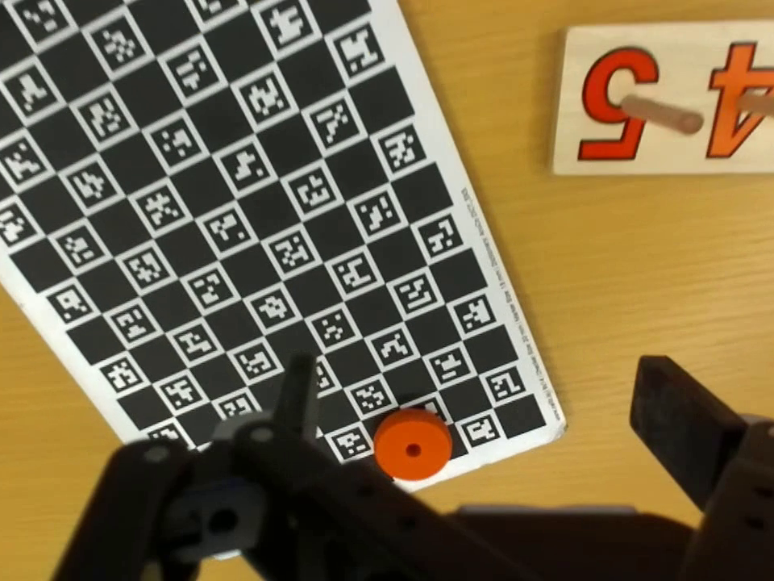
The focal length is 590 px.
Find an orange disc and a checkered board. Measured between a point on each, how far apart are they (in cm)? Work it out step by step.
Orange disc: pixel (412, 436), depth ≈ 27.6 cm
Checkered board: pixel (182, 156), depth ≈ 23.5 cm
Difference in the image plane ≈ 15.4 cm
Depth difference = 27.6 - 23.5 = 4.1 cm
Total distance = √(difference in the image plane² + depth difference²) = √(15.4² + 4.1²) = 15.9 cm
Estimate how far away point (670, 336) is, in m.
0.27
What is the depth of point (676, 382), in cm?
13.8
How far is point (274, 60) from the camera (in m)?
0.22
